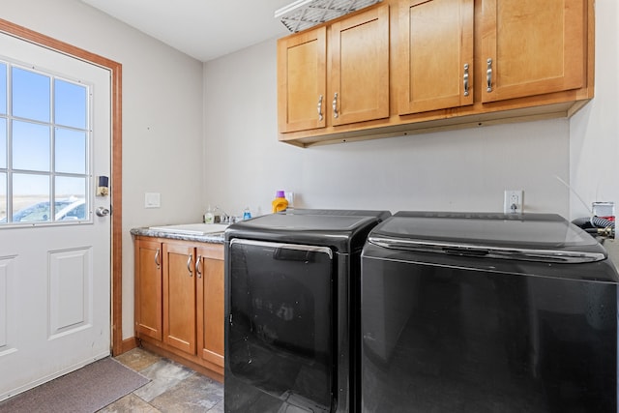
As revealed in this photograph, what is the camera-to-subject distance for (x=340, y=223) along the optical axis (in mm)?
1328

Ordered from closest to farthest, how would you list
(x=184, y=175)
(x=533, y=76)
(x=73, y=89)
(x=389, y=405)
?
(x=389, y=405)
(x=533, y=76)
(x=73, y=89)
(x=184, y=175)

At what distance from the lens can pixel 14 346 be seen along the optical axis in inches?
66.2

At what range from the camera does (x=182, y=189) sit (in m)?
2.60

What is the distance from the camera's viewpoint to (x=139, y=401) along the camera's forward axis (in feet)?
5.42

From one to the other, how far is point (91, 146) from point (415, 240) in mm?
2195

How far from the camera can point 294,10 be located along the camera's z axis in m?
1.63

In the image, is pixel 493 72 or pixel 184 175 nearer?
pixel 493 72

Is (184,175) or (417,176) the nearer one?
(417,176)

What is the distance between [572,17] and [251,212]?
84.9 inches

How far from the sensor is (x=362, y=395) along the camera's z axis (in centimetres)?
106

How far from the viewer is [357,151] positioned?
1.96m

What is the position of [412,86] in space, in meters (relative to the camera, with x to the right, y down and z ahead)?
(0.52, -0.60, 1.45)

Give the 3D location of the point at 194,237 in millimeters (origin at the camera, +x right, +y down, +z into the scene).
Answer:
(-732, 198, 1857)

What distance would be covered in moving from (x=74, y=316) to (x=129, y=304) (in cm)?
34

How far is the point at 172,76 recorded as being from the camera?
2.51m

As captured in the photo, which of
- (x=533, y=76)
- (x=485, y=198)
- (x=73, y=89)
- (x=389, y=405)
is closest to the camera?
(x=389, y=405)

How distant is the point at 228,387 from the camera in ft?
4.63

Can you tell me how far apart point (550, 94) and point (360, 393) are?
143 centimetres

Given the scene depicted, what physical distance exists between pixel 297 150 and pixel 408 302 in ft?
4.95

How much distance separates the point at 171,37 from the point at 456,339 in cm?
275

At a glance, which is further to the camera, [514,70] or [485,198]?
[485,198]

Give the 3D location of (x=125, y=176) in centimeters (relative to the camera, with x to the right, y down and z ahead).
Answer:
(-139, -23, 219)
